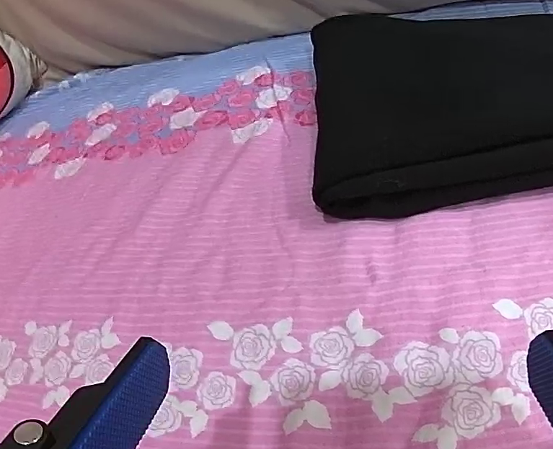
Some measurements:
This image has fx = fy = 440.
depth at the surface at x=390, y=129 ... 251 millimetres.
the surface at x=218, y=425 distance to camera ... 188 millimetres.
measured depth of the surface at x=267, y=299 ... 233 millimetres.
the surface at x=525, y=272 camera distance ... 199 millimetres.
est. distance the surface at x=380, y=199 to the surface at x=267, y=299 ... 85 millimetres.
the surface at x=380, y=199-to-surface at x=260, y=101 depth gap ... 148 millimetres.
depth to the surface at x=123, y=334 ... 241 millimetres.
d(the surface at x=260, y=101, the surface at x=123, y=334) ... 246 millimetres.
